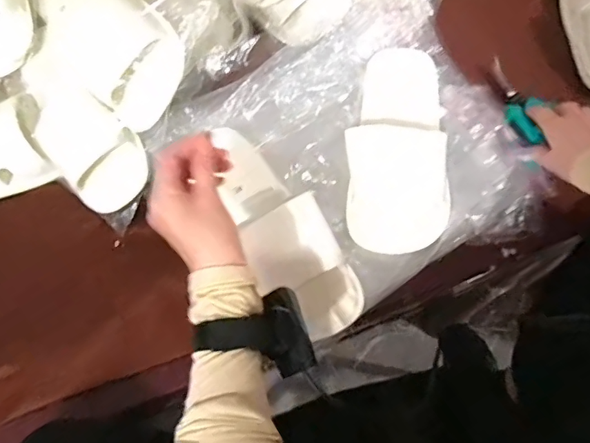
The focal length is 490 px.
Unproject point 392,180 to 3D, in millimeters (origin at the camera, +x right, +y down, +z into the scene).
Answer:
(109, -47, 565)

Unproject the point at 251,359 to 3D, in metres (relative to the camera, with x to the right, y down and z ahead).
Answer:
(-0.033, 0.101, 0.365)

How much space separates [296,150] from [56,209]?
0.963 feet

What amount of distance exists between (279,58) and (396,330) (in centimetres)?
84.3

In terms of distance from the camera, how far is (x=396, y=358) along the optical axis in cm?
123.6

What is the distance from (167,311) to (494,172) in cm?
40.1

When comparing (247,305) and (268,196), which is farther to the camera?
(268,196)

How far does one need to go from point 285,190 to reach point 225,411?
0.933ft

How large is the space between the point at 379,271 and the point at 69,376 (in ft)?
1.142

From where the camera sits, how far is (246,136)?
0.594m

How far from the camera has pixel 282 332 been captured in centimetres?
39.7

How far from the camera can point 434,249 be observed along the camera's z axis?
0.545m

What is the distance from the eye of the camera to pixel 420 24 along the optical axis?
66.2 centimetres

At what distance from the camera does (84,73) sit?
1.645 feet

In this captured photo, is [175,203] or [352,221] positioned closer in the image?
[175,203]

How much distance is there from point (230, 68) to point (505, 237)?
39.7cm

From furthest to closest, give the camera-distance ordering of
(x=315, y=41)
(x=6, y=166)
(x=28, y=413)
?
1. (x=315, y=41)
2. (x=6, y=166)
3. (x=28, y=413)

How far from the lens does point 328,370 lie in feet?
4.084

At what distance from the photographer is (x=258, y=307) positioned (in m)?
0.395

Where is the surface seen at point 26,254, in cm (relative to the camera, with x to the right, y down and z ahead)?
(-31.1, 3.7, 54.6)

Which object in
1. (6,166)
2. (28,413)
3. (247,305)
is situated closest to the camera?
(247,305)

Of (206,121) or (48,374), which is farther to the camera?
(206,121)

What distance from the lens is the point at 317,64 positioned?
0.613 meters
